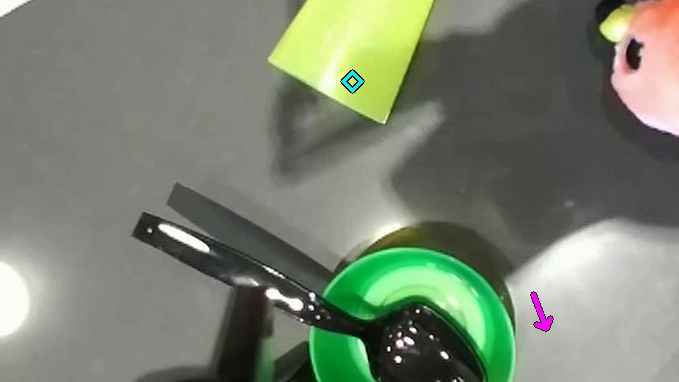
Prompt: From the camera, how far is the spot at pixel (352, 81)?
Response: approximately 0.46 metres

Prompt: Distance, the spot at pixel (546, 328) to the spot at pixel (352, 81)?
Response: approximately 0.20 metres

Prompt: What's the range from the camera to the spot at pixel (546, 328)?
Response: approximately 0.52 metres

